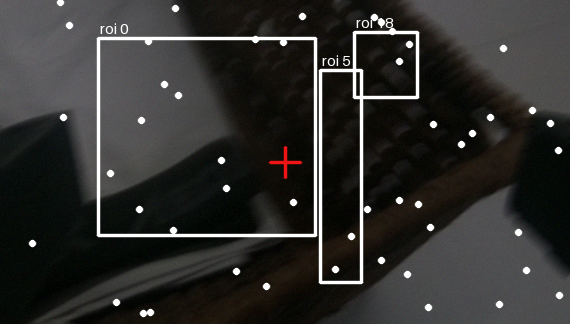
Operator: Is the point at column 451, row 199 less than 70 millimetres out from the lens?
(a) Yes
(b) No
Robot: (b) No
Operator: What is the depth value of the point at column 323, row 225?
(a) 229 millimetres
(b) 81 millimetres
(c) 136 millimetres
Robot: (a) 229 millimetres
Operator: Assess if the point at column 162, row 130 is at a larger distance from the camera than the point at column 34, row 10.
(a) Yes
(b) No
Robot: (b) No
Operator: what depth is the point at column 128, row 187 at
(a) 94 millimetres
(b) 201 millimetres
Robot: (b) 201 millimetres
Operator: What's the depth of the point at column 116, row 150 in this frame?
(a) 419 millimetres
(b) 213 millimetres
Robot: (b) 213 millimetres
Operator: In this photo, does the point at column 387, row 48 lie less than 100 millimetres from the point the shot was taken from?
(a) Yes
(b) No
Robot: (b) No
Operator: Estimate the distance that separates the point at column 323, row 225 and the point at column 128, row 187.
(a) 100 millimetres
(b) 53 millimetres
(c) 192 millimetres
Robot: (a) 100 millimetres
